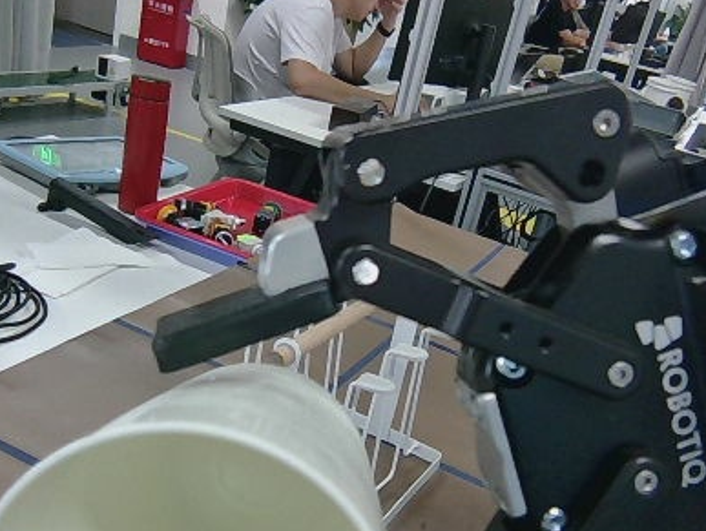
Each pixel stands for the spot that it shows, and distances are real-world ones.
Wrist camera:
Between the point at (604, 400) and the point at (8, 395), the distance is 65.2 centimetres.
In camera coordinates, the point at (92, 203) has a depth of 130.9 centimetres.
The photo places the point at (436, 468) at a depth of 76.4 centimetres.
Between the point at (604, 400) and the point at (407, 333), the greater distance from the camera belongs to the point at (407, 333).
Of the point at (8, 395) and the point at (143, 345), the lower depth value goes to the point at (8, 395).
The real-world distance between the point at (92, 203) and the point at (19, 437) is approximately 69.0 centimetres.
